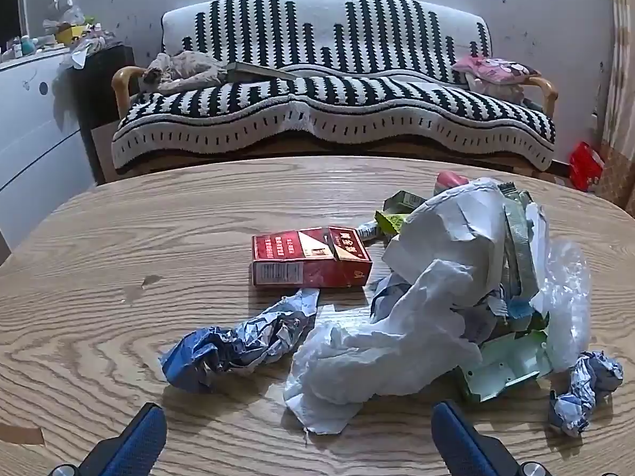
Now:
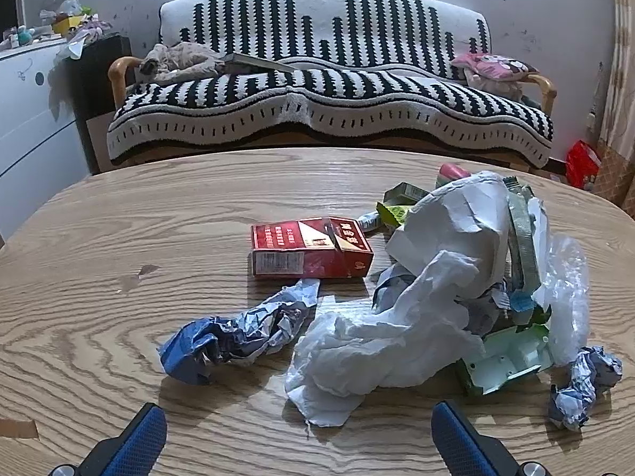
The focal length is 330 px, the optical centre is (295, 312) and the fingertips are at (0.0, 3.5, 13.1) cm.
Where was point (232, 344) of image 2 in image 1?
[232, 354]
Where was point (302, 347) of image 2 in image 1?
[300, 357]
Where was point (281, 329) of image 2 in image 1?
[280, 339]
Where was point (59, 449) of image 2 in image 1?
[64, 455]
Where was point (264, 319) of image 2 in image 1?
[263, 329]
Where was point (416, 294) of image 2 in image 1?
[411, 303]
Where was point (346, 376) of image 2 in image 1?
[343, 385]
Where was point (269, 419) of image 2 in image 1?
[268, 427]
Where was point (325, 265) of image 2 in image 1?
[324, 274]
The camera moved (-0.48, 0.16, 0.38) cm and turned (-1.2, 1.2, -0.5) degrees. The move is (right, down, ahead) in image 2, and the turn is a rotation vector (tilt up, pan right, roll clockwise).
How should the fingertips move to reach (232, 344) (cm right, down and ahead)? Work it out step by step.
In image 1: (232, 354)
Lens distortion: small
Corrected for the turn = (232, 354) rotated by (1.2, -1.2, 0.5) degrees = (225, 347)
Parallax in x = 225 - 232 = -7 px, too small to triangulate
Estimated depth ≈ 18.2 cm
Right of the camera = (x - centre x) · depth / focal length = (232 - 295) · 18.2 / 330 = -3.5 cm
Down from the camera = (y - centre y) · depth / focal length = (344 - 312) · 18.2 / 330 = 1.8 cm
From the fingertips = (right, down, depth) - fingertips = (-3.5, 1.8, 18.2) - (0.0, 3.5, 13.1) = (-3.5, -1.7, 5.1) cm
Would the fingertips close on that exact spot? no
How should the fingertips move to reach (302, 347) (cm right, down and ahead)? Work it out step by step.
In image 1: (300, 357)
Lens distortion: small
Corrected for the turn = (300, 357) rotated by (1.2, -1.2, 0.5) degrees = (293, 350)
Parallax in x = 293 - 302 = -9 px, too small to triangulate
Estimated depth ≈ 18.1 cm
Right of the camera = (x - centre x) · depth / focal length = (302 - 295) · 18.1 / 330 = 0.4 cm
Down from the camera = (y - centre y) · depth / focal length = (347 - 312) · 18.1 / 330 = 1.9 cm
From the fingertips = (right, down, depth) - fingertips = (0.4, 1.9, 18.1) - (0.0, 3.5, 13.1) = (0.4, -1.6, 5.0) cm
Would the fingertips close on that exact spot? no
